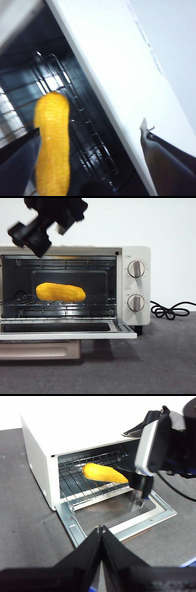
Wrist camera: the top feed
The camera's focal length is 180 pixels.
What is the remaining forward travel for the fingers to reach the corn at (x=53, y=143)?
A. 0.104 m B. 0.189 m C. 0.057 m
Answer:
C. 0.057 m
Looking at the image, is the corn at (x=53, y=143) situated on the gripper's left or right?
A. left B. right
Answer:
A. left
